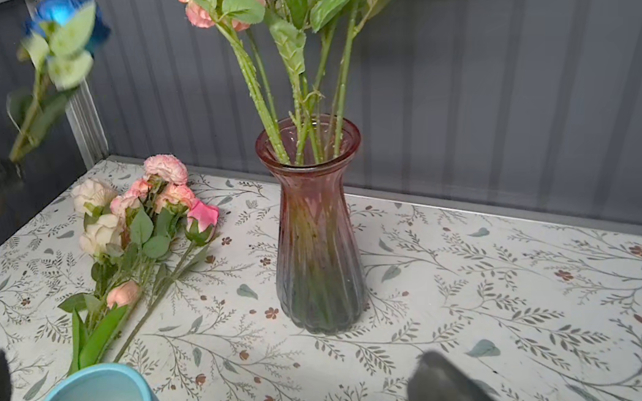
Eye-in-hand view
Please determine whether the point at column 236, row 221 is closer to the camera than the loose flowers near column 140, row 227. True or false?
false
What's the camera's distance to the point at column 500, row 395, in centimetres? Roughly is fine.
approximately 47 cm
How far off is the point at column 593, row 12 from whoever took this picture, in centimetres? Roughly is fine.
approximately 51 cm
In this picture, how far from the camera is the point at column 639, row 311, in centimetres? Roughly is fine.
approximately 54 cm
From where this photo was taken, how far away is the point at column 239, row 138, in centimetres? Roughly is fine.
approximately 73 cm
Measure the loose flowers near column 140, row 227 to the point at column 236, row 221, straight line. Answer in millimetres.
approximately 163 mm
